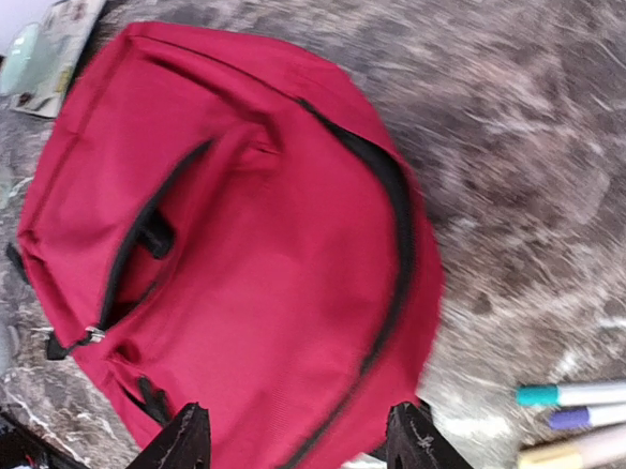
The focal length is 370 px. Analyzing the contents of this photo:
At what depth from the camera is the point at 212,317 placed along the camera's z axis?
255 mm

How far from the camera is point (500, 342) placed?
21.9cm

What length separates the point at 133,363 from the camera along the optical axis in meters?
0.28

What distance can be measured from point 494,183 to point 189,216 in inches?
8.22

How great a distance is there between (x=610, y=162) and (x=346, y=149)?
192mm

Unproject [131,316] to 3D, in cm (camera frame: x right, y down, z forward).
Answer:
(-13.0, 5.9, 23.7)

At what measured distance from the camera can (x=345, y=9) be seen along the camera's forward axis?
0.906 feet

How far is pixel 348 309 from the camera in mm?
166

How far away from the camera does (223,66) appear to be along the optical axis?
0.27 meters

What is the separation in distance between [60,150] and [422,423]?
0.40 metres

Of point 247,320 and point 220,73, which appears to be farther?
point 220,73

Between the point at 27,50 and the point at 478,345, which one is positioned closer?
the point at 478,345

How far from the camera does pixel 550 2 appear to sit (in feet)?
0.70

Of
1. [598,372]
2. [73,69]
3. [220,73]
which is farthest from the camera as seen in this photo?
[73,69]

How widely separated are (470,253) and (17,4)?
79.5 cm

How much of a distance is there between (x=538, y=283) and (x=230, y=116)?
24.6cm

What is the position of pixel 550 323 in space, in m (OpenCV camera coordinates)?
(0.160, 0.060, 0.207)

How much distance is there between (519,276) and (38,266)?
17.95 inches

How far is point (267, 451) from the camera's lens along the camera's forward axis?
0.570 feet

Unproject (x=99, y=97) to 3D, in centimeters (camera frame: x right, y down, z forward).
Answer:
(-21.8, -14.1, 31.4)

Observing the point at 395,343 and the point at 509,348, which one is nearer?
the point at 395,343

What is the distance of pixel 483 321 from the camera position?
0.736ft

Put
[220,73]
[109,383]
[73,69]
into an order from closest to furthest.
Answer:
[220,73]
[109,383]
[73,69]
